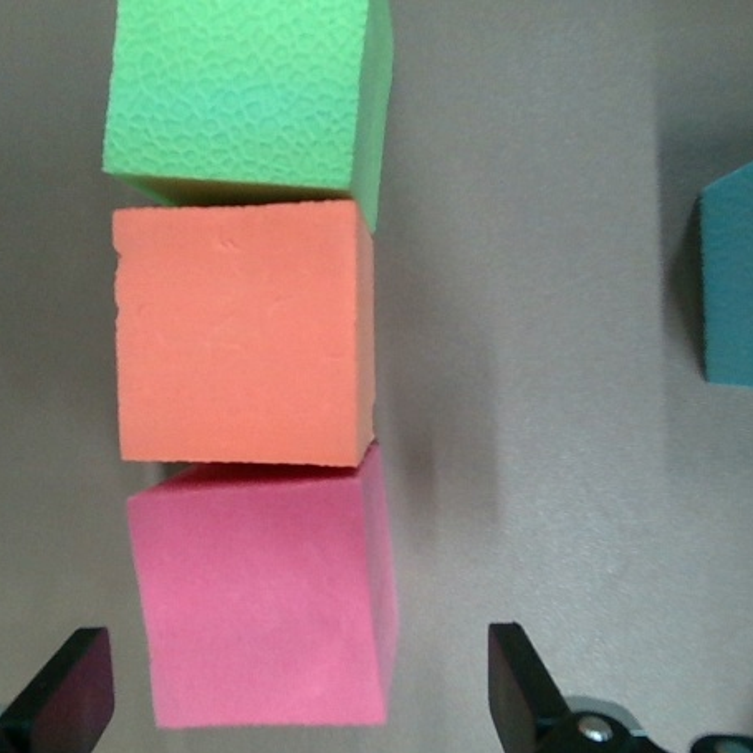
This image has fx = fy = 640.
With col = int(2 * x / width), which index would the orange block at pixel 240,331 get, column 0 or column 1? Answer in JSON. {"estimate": "column 0"}
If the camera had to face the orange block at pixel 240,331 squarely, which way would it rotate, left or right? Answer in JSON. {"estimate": "left"}
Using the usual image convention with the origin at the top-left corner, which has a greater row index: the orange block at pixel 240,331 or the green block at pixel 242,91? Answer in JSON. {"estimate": "the orange block"}
